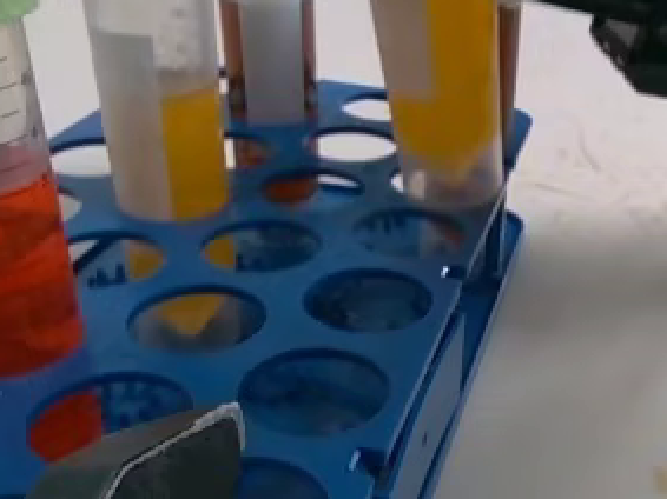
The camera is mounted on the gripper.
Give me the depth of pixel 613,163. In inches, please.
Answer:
15.3 in
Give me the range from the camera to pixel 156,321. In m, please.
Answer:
0.210 m
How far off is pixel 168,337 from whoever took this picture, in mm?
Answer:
208 mm
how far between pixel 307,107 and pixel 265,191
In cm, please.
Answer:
5.2 cm
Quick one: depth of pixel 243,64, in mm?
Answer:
295 mm
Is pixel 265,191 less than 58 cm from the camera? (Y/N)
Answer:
Y
